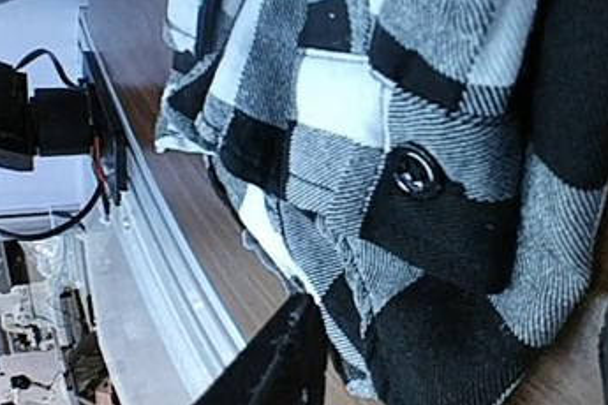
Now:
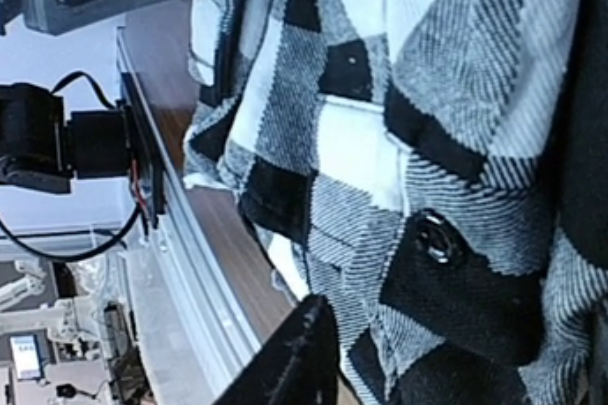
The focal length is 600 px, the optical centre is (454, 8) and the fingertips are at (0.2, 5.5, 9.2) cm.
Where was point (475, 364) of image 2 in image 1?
[450, 296]
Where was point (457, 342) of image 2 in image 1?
[434, 273]
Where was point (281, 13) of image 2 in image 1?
out of view
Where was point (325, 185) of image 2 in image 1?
[303, 134]
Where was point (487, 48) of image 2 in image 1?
out of view
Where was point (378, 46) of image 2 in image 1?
out of view
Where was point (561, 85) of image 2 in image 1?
[531, 22]
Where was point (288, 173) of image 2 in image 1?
[266, 126]
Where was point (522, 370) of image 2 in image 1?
[496, 298]
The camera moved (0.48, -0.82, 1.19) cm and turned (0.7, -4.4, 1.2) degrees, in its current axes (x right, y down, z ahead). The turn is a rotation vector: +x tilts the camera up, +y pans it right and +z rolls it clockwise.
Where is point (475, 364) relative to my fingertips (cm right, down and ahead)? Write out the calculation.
Match in image 1: (450, 296)
Lens distortion: too large to triangulate
Estimated depth ≈ 10.4 cm
Right of the camera ≈ 0.4 cm
Down from the camera ≈ 7.0 cm
Offset = (right, down, depth) - fingertips = (0.4, 7.0, 10.4) - (0.2, 5.5, 9.2) = (0.2, 1.5, 1.2) cm
Between the fingers? no
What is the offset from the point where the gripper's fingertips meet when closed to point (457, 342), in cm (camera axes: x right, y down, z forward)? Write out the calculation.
Match in image 1: (434, 273)
Lens distortion: too large to triangulate
Estimated depth ≈ 10.1 cm
Right of the camera ≈ 0.1 cm
Down from the camera ≈ 6.3 cm
Offset = (right, down, depth) - fingertips = (0.1, 6.3, 10.1) - (0.2, 5.5, 9.2) = (-0.1, 0.8, 0.9) cm
Between the fingers? maybe
